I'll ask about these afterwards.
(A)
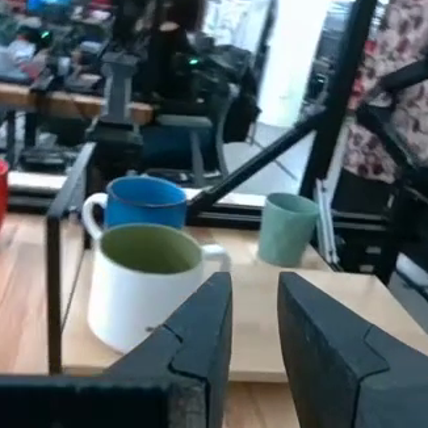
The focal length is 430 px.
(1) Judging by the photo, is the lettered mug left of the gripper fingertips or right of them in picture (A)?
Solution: left
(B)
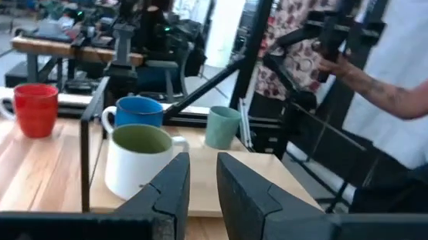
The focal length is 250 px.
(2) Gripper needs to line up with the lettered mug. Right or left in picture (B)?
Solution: left
